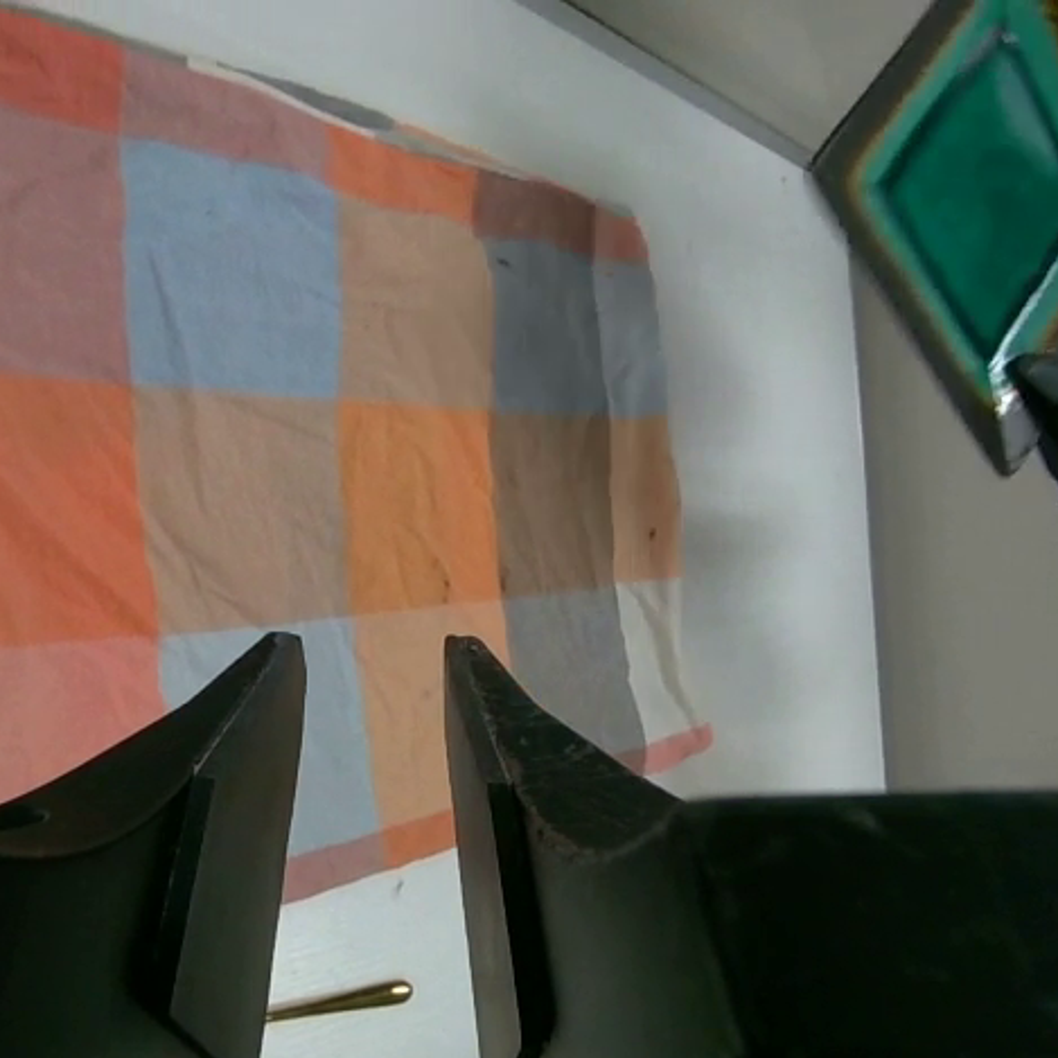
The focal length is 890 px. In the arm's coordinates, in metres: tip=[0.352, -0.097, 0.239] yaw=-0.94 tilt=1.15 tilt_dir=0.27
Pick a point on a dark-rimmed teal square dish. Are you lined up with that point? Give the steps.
Dark-rimmed teal square dish: at (966, 179)
Where the gripper would land if lowered straight down: (17, 664)
Offset right in the picture ≈ 0.378 m
Offset up in the picture ≈ 0.235 m
Picture right, in the arm's axes = (cos(yaw), sin(yaw)) = (cos(-0.94), sin(-0.94)) = (0.590, -0.808)
Picture up, in the arm's axes = (-sin(yaw), cos(yaw)) = (0.808, 0.590)
Move = offset right × picture right + offset up × picture up = 0.378 × (0.590, -0.808) + 0.235 × (0.808, 0.590) = (0.413, -0.167) m
New position = tip + move = (0.352, -0.097) + (0.413, -0.167) = (0.765, -0.264) m
Length of the move = √(0.413² + (-0.167)²) = 0.445 m
Lined up (within 0.02 m)? 0.445 ≥ 0.02, so no
